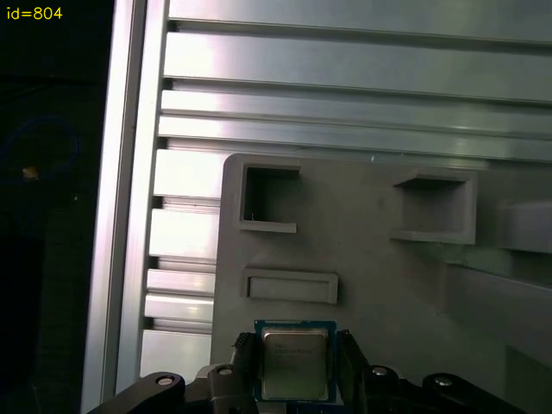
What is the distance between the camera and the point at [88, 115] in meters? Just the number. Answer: 1.102
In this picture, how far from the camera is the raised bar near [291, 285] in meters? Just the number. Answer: 0.207
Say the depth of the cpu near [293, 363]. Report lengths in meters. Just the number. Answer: 0.146
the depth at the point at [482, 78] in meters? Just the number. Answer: 0.226
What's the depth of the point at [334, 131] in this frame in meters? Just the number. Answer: 0.226
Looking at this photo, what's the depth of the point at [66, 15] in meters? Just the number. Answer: 1.105
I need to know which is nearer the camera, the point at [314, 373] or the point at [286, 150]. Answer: point at [314, 373]
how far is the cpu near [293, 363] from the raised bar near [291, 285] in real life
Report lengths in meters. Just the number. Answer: 0.064
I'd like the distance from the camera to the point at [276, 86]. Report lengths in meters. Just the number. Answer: 0.228
